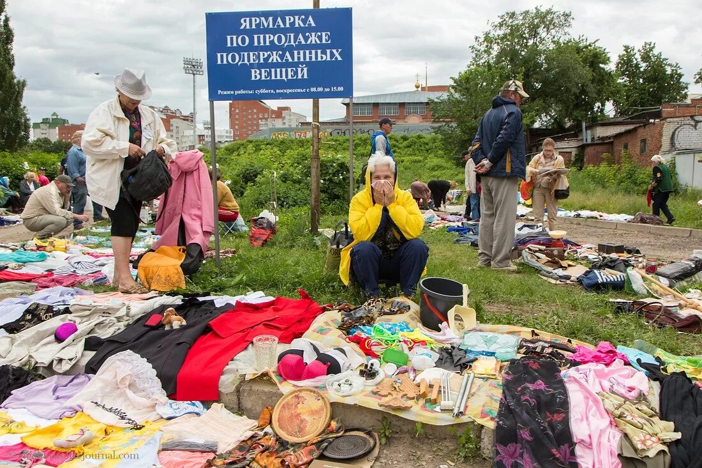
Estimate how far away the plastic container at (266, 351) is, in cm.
304.9
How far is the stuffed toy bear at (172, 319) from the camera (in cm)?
371.9
